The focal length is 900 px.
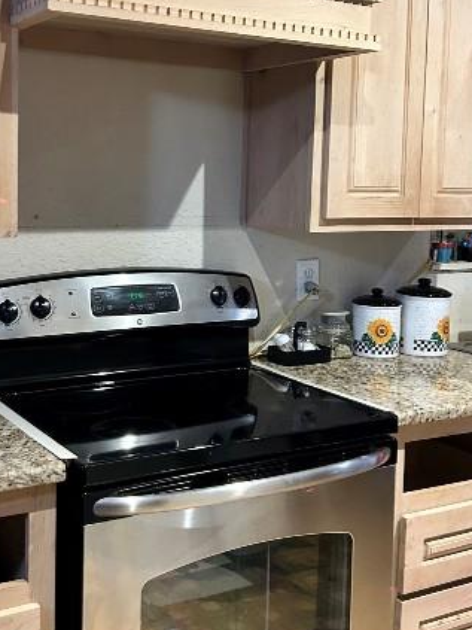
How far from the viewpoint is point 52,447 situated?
5.45ft

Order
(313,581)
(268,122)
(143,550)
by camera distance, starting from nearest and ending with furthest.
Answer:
(143,550)
(313,581)
(268,122)

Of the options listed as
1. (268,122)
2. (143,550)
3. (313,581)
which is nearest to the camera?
(143,550)

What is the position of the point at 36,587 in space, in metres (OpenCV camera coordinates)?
(-0.35, 0.47, 1.60)

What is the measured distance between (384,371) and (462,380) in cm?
20

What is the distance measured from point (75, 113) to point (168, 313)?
0.54m

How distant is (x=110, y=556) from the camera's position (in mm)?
1626

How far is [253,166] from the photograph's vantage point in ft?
8.01

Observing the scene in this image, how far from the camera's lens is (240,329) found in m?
2.38

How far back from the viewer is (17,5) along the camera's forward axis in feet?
5.61

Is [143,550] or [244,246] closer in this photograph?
[143,550]

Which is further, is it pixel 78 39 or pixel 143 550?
pixel 78 39

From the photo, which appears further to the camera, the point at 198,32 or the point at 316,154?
the point at 316,154

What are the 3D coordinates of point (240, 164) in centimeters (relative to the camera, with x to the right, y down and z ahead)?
(1, -41, 247)

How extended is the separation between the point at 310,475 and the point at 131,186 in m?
0.88

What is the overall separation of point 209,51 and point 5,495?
1321mm

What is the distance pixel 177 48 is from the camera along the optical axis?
7.55 feet

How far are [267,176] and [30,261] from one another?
67cm

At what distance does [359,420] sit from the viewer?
194cm

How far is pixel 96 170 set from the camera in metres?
2.22

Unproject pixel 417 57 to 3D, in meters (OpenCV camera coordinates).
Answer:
(0.47, -0.67, 2.33)

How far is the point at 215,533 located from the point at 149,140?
3.42 feet

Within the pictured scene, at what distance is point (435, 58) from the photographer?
93.1 inches
